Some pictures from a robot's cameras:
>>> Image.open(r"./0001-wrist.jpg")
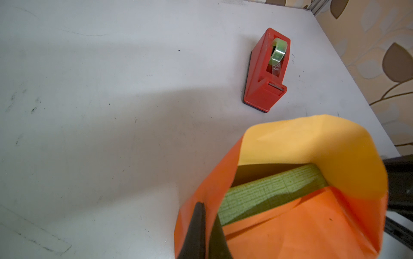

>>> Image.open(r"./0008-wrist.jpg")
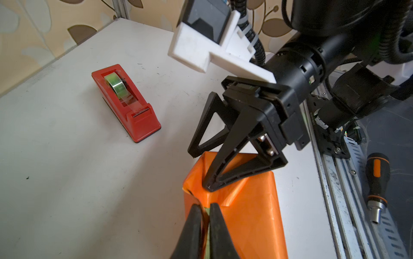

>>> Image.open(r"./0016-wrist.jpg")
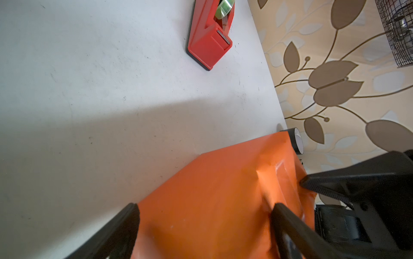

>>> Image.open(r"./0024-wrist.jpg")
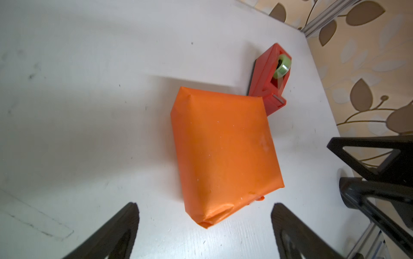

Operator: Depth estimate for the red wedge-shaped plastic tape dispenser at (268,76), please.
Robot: 0.306 m
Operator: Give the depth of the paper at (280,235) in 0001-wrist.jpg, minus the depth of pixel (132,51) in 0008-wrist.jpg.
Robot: -0.361 m
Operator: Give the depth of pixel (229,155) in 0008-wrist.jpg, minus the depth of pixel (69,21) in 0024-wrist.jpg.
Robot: -0.074 m
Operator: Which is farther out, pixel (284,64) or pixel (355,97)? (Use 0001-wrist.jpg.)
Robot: pixel (355,97)
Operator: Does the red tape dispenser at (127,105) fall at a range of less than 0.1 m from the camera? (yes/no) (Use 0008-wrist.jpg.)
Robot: no
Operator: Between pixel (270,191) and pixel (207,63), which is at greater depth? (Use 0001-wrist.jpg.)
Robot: pixel (207,63)
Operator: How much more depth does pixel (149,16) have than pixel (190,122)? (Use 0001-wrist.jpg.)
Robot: 0.052 m
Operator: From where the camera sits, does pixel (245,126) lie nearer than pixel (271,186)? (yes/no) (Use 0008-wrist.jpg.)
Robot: yes
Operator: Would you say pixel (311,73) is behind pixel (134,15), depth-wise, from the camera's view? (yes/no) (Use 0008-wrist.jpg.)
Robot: no
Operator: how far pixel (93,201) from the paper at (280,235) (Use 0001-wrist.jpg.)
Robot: 0.213 m
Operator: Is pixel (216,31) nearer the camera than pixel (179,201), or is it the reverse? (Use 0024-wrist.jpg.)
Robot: pixel (179,201)
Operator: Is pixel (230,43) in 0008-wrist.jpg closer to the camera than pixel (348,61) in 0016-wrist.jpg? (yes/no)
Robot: yes
